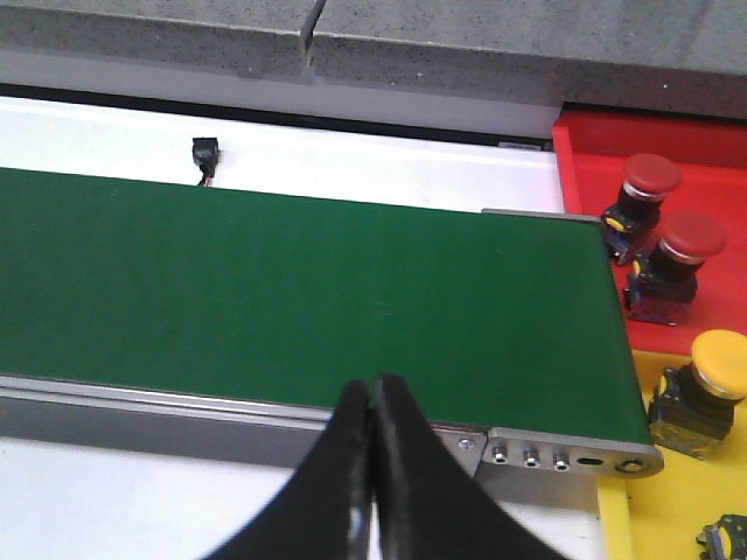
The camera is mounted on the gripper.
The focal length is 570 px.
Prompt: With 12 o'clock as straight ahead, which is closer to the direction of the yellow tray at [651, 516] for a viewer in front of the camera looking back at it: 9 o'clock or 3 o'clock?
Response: 9 o'clock

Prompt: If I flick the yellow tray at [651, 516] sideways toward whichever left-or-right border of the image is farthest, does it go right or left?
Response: left

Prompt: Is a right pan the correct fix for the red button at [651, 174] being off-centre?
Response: yes

